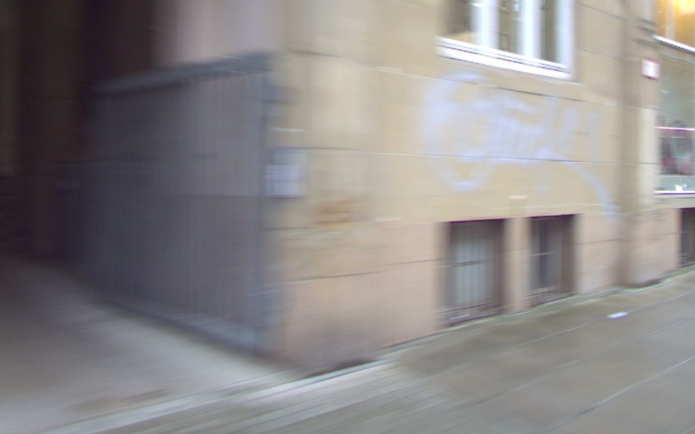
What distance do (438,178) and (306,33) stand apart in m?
1.70

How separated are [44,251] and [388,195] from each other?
19.4ft

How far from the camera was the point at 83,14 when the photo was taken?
10.7 metres

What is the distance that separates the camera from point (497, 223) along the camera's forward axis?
5.96 metres

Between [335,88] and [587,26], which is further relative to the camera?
[587,26]

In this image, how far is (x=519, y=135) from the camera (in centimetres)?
580

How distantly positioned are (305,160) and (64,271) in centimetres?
468

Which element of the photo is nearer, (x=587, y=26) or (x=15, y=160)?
(x=587, y=26)

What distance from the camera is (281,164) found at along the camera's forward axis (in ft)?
14.3

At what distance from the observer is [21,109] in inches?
398

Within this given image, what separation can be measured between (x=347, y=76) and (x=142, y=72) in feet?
7.03

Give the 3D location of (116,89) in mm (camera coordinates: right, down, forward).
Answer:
(-2111, -1131, 5794)

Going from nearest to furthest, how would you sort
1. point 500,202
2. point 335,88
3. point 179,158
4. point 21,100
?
point 335,88 → point 179,158 → point 500,202 → point 21,100

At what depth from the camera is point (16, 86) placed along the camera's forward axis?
396 inches

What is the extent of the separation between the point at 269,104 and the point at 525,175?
108 inches

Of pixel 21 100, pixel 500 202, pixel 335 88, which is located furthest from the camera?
pixel 21 100

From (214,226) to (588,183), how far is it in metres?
4.00

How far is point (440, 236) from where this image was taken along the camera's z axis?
624cm

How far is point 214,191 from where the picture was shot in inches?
189

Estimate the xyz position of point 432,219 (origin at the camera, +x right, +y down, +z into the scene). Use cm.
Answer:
(70, 1, 515)

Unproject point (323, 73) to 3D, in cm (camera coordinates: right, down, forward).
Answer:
(-16, -94, 418)

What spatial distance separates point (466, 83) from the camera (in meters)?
5.31
